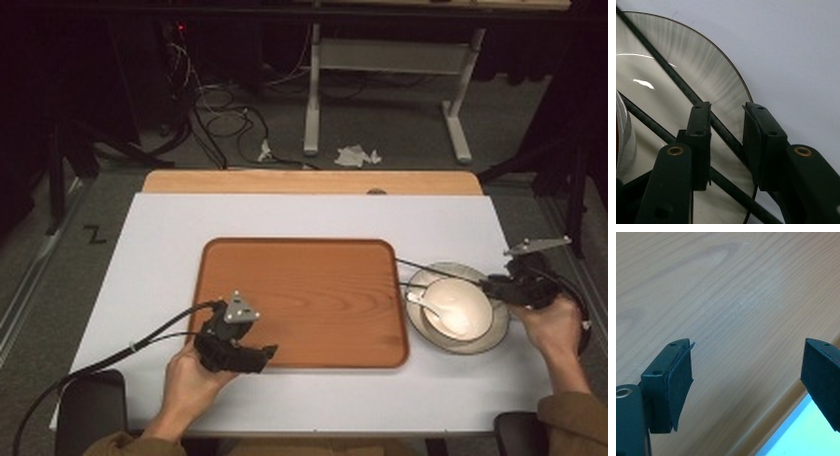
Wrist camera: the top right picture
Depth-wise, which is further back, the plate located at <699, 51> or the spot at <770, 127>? plate located at <699, 51>
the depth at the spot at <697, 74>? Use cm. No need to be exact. 14
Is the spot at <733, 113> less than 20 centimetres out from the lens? Yes.
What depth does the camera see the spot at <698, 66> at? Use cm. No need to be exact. 14
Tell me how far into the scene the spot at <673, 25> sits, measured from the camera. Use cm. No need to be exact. 13
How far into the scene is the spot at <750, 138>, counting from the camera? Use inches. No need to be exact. 4
